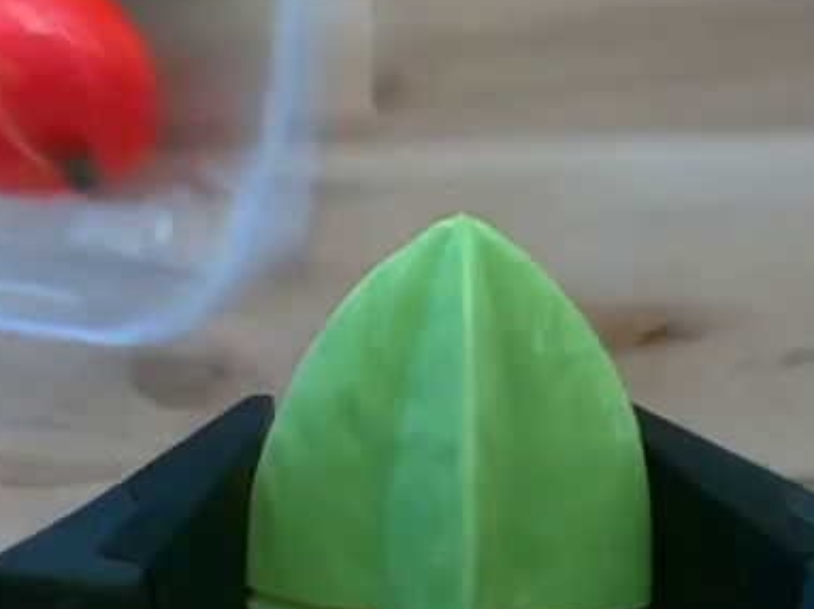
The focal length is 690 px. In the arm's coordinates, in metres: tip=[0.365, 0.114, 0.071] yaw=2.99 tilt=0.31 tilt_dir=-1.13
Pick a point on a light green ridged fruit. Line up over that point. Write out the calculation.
Light green ridged fruit: pixel (450, 452)
Where the gripper would land: (435, 427)
Error right in the image: about 0.004 m
Error up in the image: about 0.006 m (measured parallel to the ground, though from here the point appears below the landing spot)
Image right, in the arm's axes = (cos(yaw), sin(yaw)) = (cos(2.99), sin(2.99)) = (-0.989, 0.151)
Image up, in the arm's axes = (-sin(yaw), cos(yaw)) = (-0.151, -0.989)
Move = error right * image right + error up * image up = 0.004 * (-0.989, 0.151) + 0.006 * (-0.151, -0.989) = (-0.005, -0.005) m
Target = tip + move = (0.365, 0.114) + (-0.005, -0.005) = (0.360, 0.109) m
Distance to move = sqrt((-0.005)^2 + (-0.005)^2) = 0.007 m
Lined up before moving (within 0.02 m)? 0.007 < 0.02, so yes
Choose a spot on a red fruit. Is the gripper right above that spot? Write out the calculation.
Red fruit: pixel (20, 69)
Where the gripper would land: (435, 427)
Error right in the image: about -0.105 m
Error up in the image: about 0.070 m
Image right, in the arm's axes = (cos(yaw), sin(yaw)) = (cos(2.99), sin(2.99)) = (-0.989, 0.151)
Image up, in the arm's axes = (-sin(yaw), cos(yaw)) = (-0.151, -0.989)
Move = error right * image right + error up * image up = -0.105 * (-0.989, 0.151) + 0.070 * (-0.151, -0.989) = (0.093, -0.085) m
Target = tip + move = (0.365, 0.114) + (0.093, -0.085) = (0.458, 0.029) m
Distance to move = sqrt(0.093^2 + (-0.085)^2) = 0.126 m
Lined up (within 0.02 m)? 0.126 >= 0.02, so no
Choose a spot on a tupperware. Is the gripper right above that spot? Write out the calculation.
Tupperware: pixel (286, 156)
Where the gripper would land: (435, 427)
Error right in the image: about -0.048 m
Error up in the image: about 0.052 m
Image right, in the arm's axes = (cos(yaw), sin(yaw)) = (cos(2.99), sin(2.99)) = (-0.989, 0.151)
Image up, in the arm's axes = (-sin(yaw), cos(yaw)) = (-0.151, -0.989)
Move = error right * image right + error up * image up = -0.048 * (-0.989, 0.151) + 0.052 * (-0.151, -0.989) = (0.040, -0.059) m
Target = tip + move = (0.365, 0.114) + (0.040, -0.059) = (0.405, 0.055) m
Distance to move = sqrt(0.040^2 + (-0.059)^2) = 0.071 m
Lined up (within 0.02 m)? 0.071 >= 0.02, so no
